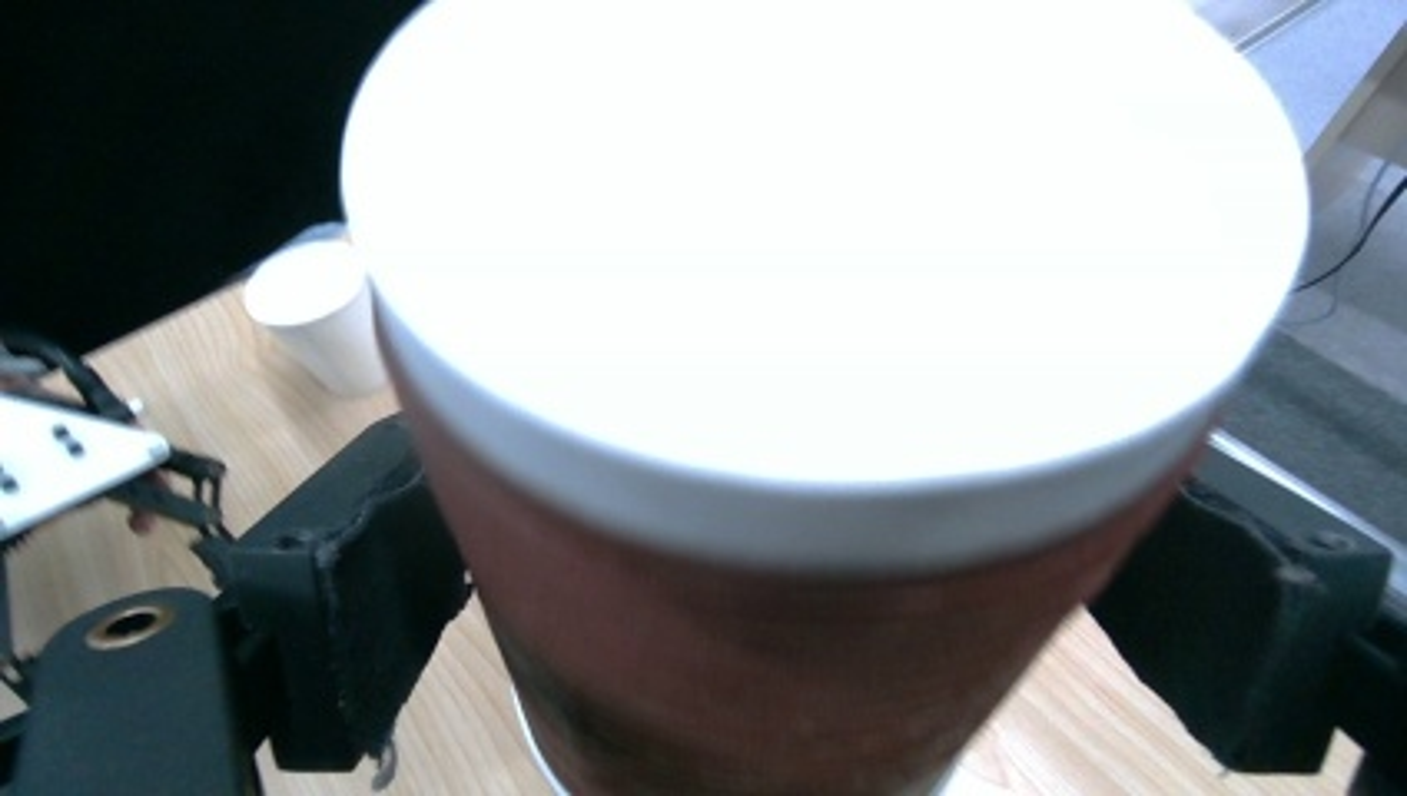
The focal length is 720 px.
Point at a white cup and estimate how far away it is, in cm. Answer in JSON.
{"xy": [306, 290], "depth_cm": 48.4}
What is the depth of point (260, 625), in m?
0.064
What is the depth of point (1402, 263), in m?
1.384
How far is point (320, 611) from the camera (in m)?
0.063
